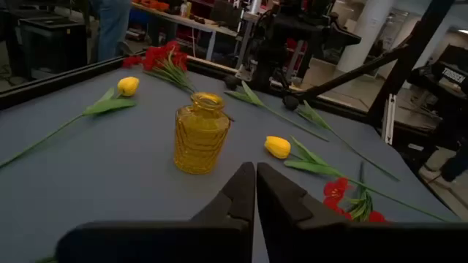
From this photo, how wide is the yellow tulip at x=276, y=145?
Approximately 1.3in
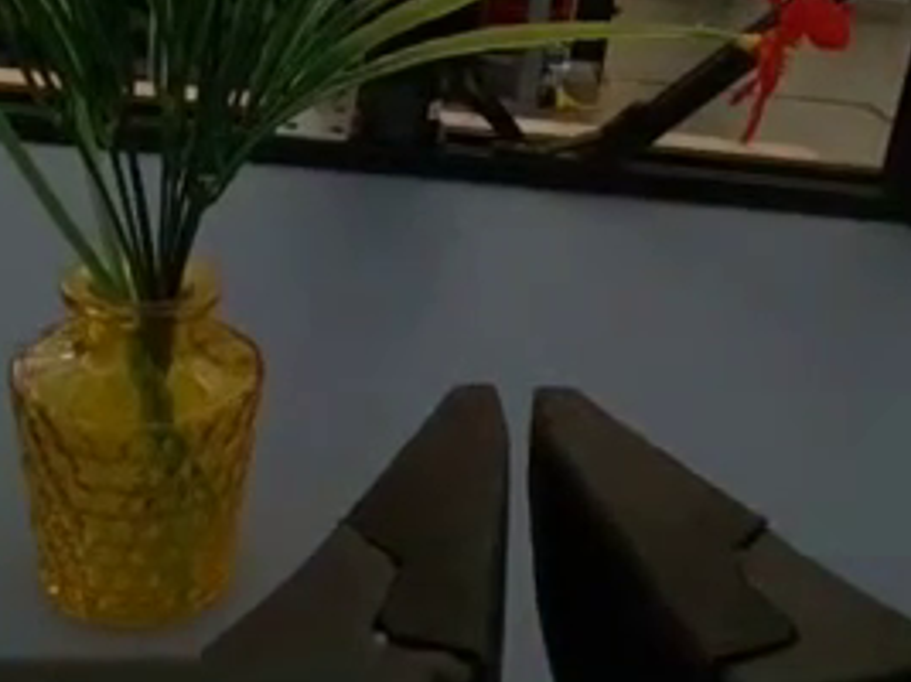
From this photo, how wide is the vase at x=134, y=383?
Approximately 2.5in
